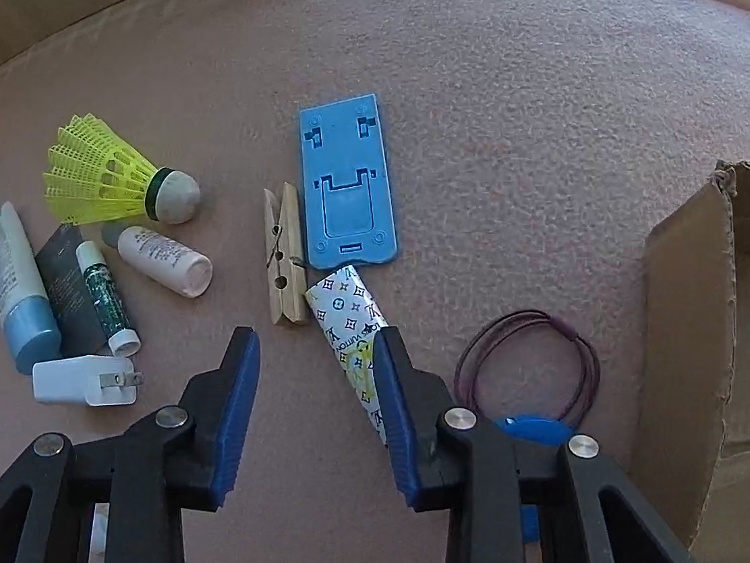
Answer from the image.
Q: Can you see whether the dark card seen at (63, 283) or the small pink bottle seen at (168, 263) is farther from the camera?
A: The dark card
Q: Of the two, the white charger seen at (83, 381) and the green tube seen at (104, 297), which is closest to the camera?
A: The white charger
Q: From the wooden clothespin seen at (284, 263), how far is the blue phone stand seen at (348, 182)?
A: 43 millimeters
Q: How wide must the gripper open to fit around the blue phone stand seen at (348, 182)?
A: 38 millimeters
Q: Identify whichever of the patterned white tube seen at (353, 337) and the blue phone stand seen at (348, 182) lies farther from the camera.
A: The blue phone stand
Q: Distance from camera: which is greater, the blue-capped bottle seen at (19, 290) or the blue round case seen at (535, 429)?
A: The blue-capped bottle
